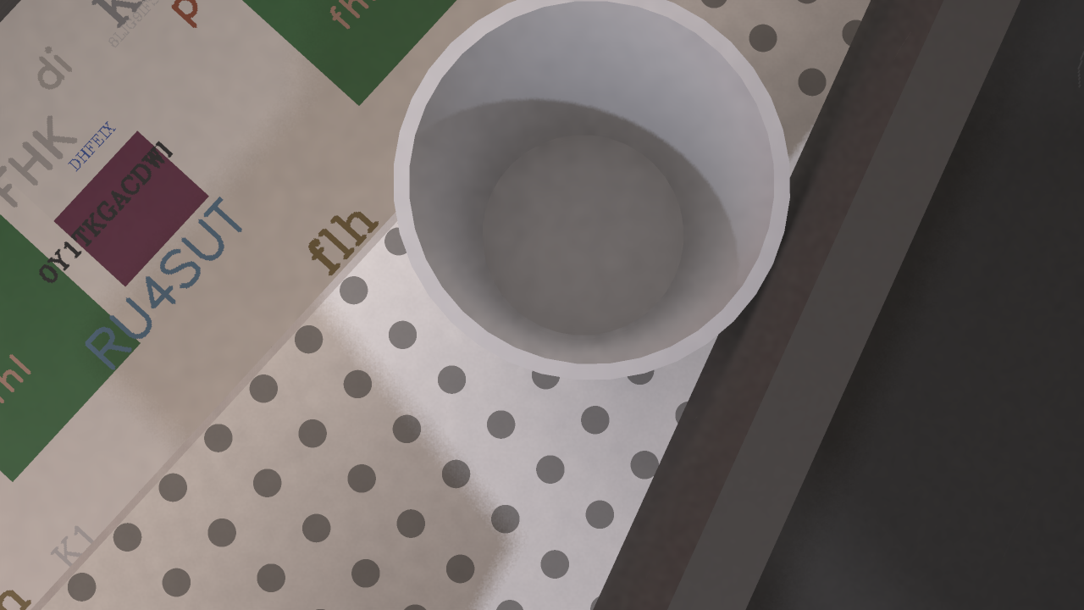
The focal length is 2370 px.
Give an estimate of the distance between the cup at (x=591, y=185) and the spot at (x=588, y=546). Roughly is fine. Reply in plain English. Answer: About 3 inches.
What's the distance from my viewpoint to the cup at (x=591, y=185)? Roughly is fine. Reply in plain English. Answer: I'd estimate 22 inches.
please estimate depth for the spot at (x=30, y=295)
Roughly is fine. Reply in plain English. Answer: 47 inches or so.
